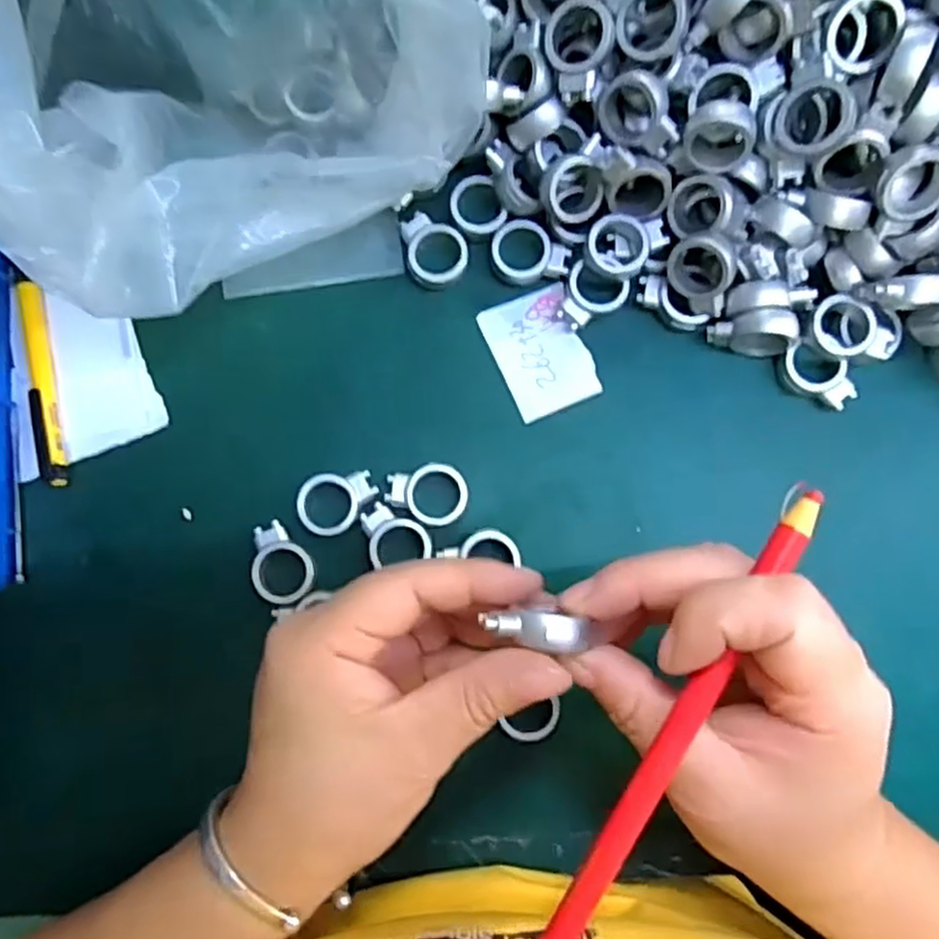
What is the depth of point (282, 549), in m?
0.30
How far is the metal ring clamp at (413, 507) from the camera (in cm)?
30.0
